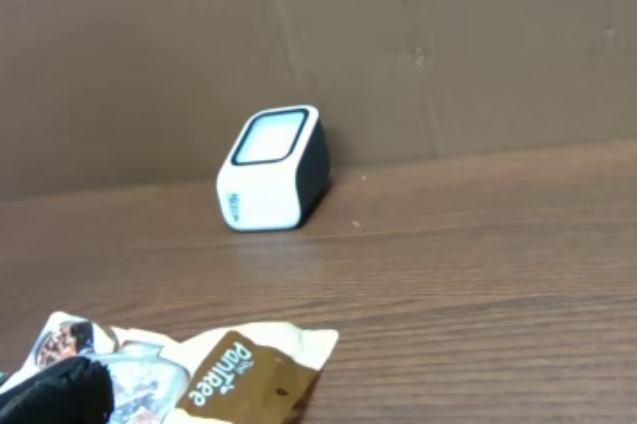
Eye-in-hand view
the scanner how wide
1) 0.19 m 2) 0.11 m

2)

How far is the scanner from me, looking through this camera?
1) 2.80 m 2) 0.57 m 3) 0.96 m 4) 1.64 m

2)

